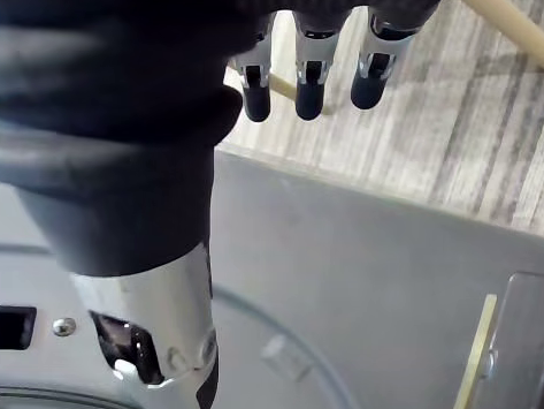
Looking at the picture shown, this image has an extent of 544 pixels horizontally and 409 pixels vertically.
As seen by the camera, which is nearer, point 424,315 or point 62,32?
point 62,32

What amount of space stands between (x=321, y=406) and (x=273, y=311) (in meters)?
0.070

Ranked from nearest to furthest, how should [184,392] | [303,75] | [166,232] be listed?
1. [166,232]
2. [184,392]
3. [303,75]

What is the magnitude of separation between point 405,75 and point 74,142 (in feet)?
1.780

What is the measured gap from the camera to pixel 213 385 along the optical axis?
0.092 meters

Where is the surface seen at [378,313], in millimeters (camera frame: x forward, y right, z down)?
(206, 63, 64)

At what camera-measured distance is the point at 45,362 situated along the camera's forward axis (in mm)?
130

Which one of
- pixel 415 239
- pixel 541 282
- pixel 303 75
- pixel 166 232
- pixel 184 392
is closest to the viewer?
pixel 166 232

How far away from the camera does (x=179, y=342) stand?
0.074m

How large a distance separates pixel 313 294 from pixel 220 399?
0.067m

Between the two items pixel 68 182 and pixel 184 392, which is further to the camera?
pixel 184 392

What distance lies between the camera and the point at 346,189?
0.605 feet

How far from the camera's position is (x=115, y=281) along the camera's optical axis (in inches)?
2.45

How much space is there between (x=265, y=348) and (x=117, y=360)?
4.37 inches

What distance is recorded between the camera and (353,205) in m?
0.186

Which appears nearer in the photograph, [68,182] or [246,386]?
[68,182]

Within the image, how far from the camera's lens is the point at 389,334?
21.2 cm

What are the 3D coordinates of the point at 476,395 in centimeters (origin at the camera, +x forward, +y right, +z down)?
(26.8, 15.5, 14.5)

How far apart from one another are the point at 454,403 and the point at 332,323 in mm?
143

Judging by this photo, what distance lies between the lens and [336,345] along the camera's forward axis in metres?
0.194

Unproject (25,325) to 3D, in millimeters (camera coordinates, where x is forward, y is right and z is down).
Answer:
(128, -91, 44)

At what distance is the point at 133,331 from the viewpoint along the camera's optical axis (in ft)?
0.226
